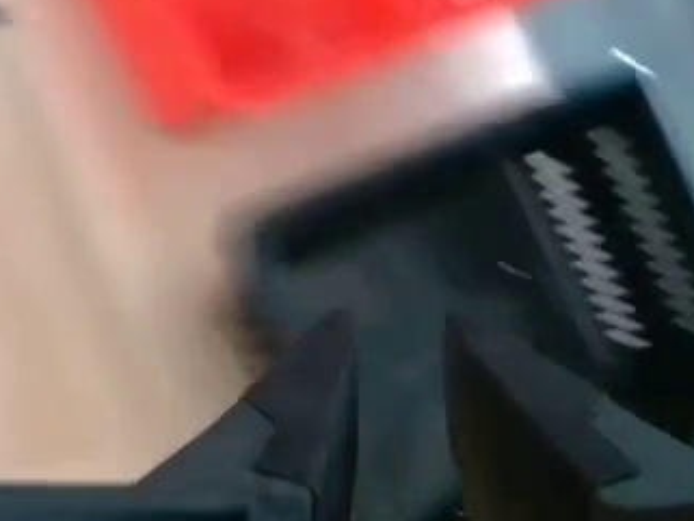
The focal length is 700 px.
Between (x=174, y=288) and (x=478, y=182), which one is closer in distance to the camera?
(x=174, y=288)

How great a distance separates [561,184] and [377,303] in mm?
152

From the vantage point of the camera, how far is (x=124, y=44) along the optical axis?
347mm

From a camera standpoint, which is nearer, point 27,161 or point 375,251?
point 27,161

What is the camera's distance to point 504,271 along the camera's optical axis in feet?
1.440

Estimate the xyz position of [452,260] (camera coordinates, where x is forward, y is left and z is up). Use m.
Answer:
(0.419, -0.063, 0.000)

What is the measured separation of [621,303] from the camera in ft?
1.494

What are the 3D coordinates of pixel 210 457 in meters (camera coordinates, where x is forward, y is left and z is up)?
(0.063, 0.012, -0.018)

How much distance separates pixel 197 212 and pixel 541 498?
1.028 feet

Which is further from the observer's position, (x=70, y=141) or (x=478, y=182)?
(x=478, y=182)

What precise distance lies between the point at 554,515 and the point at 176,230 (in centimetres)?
31.0

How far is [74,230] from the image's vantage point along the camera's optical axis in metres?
0.324

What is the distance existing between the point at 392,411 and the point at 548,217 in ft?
0.551

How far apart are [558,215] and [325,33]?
0.614 ft

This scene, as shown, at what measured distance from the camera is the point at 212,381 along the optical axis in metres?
0.346

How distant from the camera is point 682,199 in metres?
0.437

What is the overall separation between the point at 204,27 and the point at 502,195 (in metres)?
0.212

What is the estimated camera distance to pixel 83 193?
33.0 centimetres

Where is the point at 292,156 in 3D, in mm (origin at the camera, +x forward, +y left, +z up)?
(401, 32, 60)

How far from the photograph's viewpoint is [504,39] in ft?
1.747

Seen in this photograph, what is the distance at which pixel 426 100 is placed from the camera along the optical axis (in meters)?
0.471
